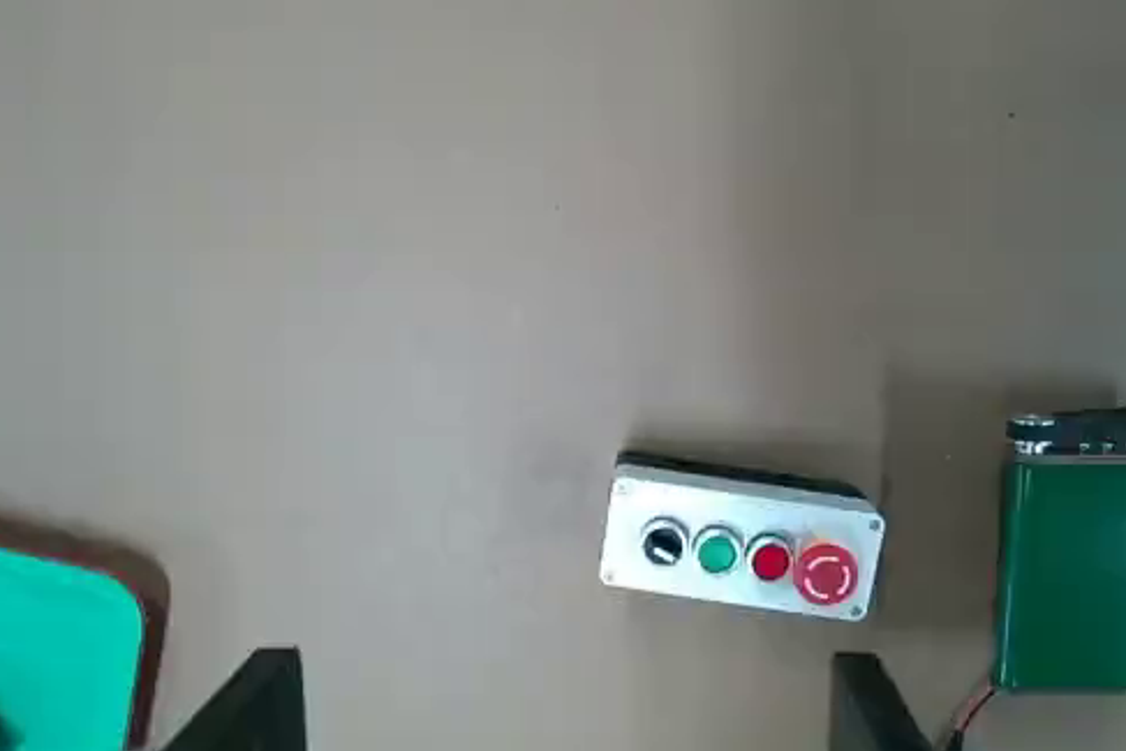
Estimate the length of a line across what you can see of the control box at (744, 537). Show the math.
Real size ≈ 16.8 cm
Edge pixels: (608, 518), (876, 556)
Size in pixels = sqrt((876 - 608)^2 + (556 - 518)^2) = 271 px
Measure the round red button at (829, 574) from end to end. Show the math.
Real size ≈ 3.7 cm
Edge pixels: (794, 574), (856, 574)
Size in pixels = 856 - 794 = 62 px
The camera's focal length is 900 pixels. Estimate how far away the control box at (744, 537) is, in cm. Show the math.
Depth = focal length * real size / size in pixels = 900 * 16.8 / 271 = 55.8 cm
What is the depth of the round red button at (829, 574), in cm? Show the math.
Depth = focal length * real size / size in pixels = 900 * 3.7 / 62 = 53.7 cm
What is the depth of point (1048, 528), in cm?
55.7
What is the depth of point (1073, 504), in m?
0.554
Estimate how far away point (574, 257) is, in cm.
59.5
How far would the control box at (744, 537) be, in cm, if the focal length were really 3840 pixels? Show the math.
Depth = focal length * real size / size in pixels = 3840 * 16.8 / 271 = 238.1 cm
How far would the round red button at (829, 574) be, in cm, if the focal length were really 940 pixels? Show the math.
Depth = focal length * real size / size in pixels = 940 * 3.7 / 62 = 56.1 cm
